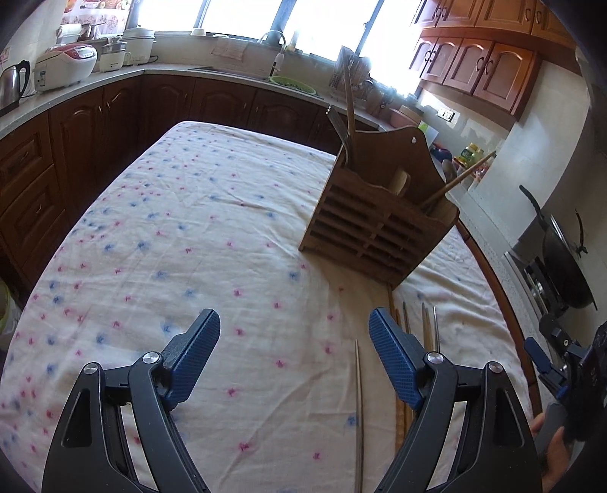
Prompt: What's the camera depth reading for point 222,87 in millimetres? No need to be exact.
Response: 1001

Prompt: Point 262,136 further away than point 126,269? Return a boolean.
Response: true

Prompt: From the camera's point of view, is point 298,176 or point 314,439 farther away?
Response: point 298,176

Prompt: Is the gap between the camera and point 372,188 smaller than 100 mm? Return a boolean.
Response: false

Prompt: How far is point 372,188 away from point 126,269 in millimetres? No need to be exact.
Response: 253

